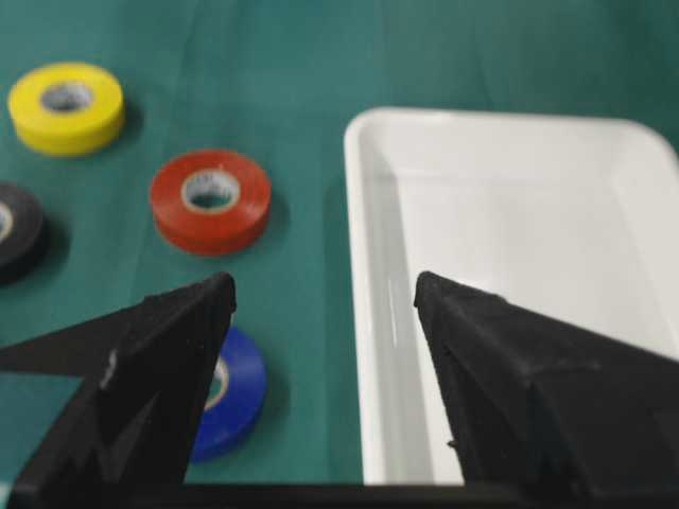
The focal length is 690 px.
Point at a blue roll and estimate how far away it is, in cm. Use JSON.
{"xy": [231, 410], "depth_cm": 34.3}
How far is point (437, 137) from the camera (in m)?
0.46
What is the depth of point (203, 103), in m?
0.51
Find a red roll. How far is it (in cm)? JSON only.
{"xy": [210, 195], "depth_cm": 45.4}
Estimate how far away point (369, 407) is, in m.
0.33
